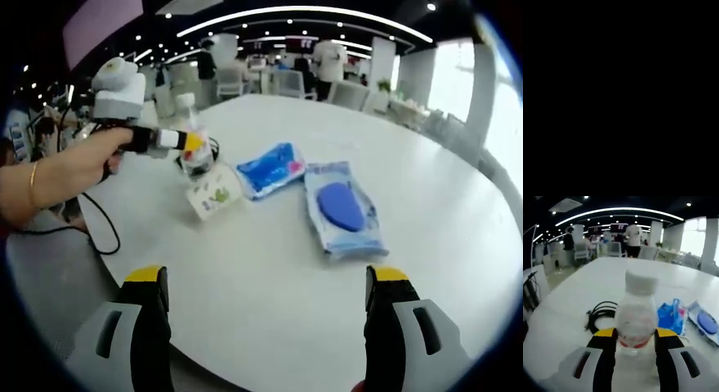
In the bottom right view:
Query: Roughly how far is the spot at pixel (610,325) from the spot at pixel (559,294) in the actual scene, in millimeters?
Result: 301
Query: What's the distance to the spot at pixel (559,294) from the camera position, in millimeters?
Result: 340
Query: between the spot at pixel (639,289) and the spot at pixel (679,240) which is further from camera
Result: spot at pixel (679,240)
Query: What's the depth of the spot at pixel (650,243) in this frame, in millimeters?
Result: 4549
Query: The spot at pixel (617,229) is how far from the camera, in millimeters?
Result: 2384
